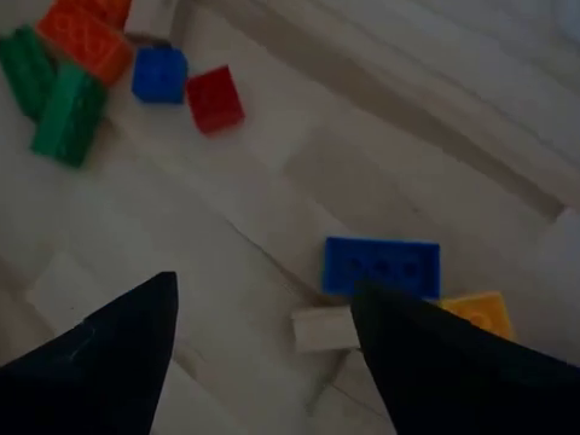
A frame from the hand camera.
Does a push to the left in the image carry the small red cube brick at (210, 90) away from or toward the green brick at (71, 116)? toward
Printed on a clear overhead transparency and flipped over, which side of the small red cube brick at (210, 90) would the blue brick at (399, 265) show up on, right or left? left
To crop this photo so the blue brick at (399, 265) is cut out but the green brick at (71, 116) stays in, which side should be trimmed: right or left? right
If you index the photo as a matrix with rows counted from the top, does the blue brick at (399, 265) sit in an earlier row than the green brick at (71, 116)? no
